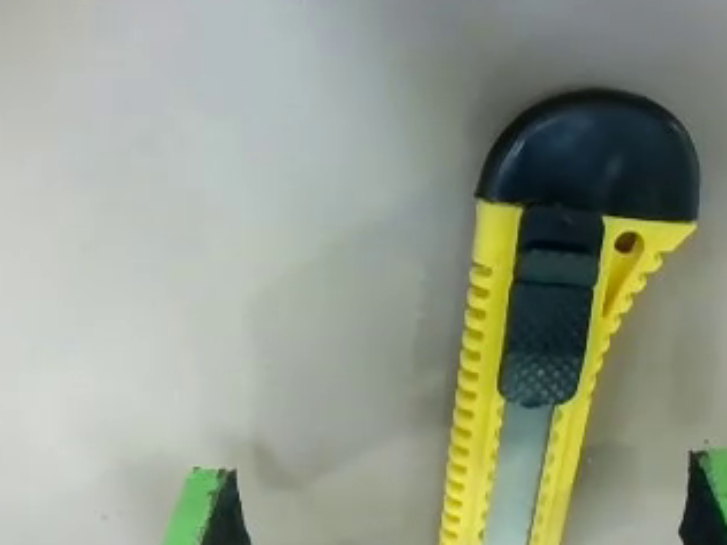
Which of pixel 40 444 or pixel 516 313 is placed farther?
pixel 40 444

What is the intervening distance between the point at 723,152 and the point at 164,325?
0.356 feet

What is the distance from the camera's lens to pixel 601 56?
13.3 centimetres

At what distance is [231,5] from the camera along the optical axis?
5.36 inches

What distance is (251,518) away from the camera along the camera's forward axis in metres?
0.17

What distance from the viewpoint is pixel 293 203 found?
14.7cm

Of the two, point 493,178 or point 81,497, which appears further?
point 81,497

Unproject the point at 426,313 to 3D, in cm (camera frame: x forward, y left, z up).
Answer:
(15.1, -1.1, -0.8)

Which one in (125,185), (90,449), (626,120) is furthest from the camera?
(90,449)

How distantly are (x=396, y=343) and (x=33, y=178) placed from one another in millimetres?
76

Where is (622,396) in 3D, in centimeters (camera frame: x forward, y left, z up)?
(15.3, -4.9, -2.4)

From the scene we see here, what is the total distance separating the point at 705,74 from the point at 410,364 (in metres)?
0.07

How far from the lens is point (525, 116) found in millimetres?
132

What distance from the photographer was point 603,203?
13.1 cm

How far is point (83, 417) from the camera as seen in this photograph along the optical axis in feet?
0.55

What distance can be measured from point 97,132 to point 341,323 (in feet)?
0.19

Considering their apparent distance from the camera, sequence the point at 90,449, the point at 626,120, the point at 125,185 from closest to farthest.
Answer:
the point at 626,120 → the point at 125,185 → the point at 90,449

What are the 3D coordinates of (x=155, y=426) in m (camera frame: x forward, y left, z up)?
(0.165, 0.043, -0.032)

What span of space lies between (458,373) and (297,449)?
3.8 centimetres

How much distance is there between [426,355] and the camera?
15.4cm

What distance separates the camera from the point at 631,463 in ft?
0.52

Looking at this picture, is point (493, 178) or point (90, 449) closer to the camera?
point (493, 178)

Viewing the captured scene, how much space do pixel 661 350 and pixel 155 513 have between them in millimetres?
111
